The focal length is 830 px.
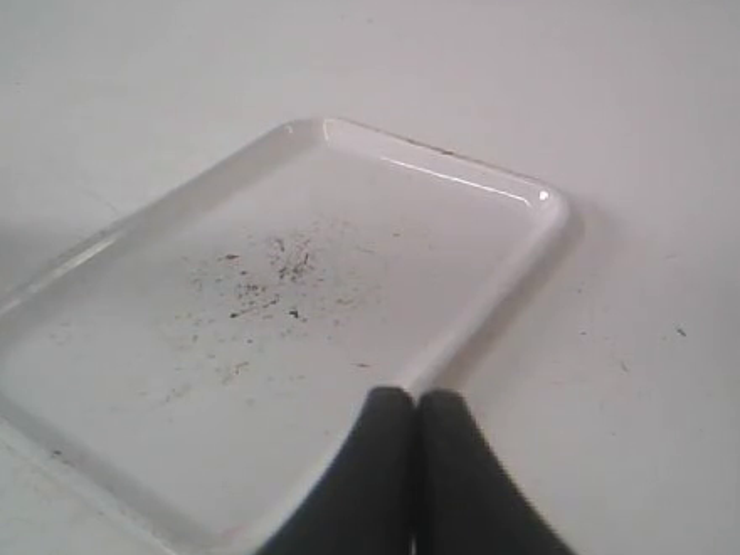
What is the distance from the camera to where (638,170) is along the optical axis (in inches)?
18.11

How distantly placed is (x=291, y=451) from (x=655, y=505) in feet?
0.44

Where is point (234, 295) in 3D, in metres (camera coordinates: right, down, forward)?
(-0.064, 0.008, 0.395)

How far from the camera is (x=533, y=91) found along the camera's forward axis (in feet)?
1.79

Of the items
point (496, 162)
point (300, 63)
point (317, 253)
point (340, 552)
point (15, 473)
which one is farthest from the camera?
point (300, 63)

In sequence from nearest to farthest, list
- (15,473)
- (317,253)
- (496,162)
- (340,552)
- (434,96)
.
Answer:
(340,552) → (15,473) → (317,253) → (496,162) → (434,96)

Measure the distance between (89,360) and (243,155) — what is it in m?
0.16

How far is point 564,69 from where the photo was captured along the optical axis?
22.33 inches

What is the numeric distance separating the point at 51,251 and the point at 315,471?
20.6 centimetres

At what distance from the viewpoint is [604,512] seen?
0.955 ft

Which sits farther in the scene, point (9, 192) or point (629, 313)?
point (9, 192)

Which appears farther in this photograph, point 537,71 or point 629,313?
point 537,71

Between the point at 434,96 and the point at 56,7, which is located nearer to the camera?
the point at 434,96

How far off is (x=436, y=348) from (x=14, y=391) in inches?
6.95

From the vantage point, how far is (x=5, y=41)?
2.169 feet

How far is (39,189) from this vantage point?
485 mm

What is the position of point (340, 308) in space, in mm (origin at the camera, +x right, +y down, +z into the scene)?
(-13, 14, 383)

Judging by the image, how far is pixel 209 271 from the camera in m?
0.41

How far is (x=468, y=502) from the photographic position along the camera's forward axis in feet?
0.28

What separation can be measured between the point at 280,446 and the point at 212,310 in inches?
3.51

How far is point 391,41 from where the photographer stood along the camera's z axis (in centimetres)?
62.3

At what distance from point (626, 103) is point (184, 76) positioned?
0.31 m

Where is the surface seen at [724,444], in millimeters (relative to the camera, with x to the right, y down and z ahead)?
(133, 63, 309)
